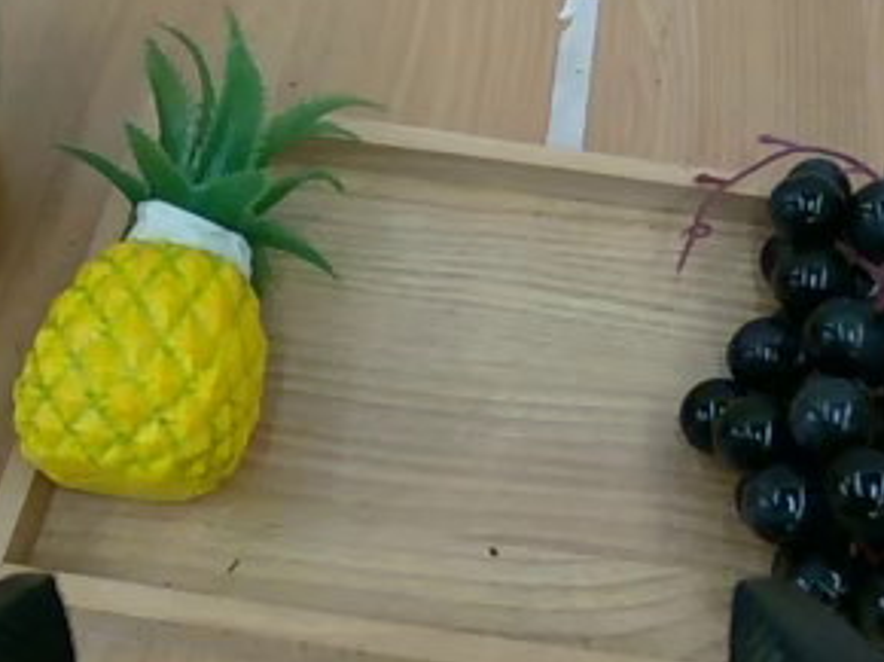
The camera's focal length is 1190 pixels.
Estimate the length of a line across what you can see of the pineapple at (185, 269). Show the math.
Physical size ≈ 12.8 cm
Opposite edges: (136, 495), (239, 28)
Size in pixels = √((239 − 136)² + (495 − 28)²) = 478 px
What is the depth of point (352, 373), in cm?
33.8
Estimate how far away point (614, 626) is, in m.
0.31
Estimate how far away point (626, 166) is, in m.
0.36
